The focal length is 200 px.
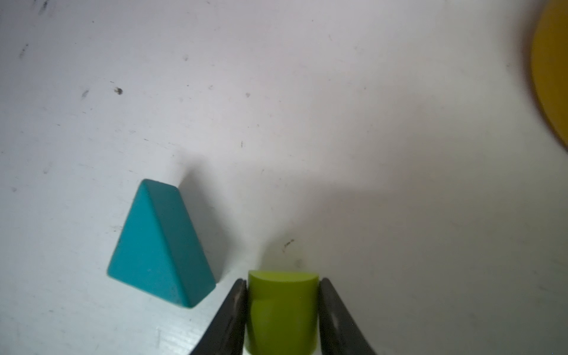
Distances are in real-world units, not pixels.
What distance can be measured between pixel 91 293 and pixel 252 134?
0.123 metres

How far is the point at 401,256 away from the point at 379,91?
0.092 m

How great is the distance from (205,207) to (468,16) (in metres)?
0.204

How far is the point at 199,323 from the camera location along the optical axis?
0.106 meters

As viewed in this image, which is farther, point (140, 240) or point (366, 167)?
point (366, 167)

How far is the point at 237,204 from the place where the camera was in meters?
0.115

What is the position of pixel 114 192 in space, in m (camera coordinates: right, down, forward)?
(-0.100, 0.009, 0.119)

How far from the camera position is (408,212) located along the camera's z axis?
0.367 feet

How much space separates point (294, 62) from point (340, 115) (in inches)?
1.77

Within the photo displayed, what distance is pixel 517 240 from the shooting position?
10.7cm

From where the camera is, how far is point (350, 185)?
0.380ft

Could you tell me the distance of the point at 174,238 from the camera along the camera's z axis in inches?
3.72

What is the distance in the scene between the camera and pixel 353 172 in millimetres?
117

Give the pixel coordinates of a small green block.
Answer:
[282,307]

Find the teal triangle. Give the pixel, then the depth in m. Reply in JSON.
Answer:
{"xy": [157, 243], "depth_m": 0.086}

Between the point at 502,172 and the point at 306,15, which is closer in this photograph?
the point at 502,172

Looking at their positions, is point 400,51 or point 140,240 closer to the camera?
point 140,240

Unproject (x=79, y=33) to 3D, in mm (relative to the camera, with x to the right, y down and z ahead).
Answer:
(-144, -95, 142)

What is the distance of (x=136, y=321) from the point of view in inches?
4.23
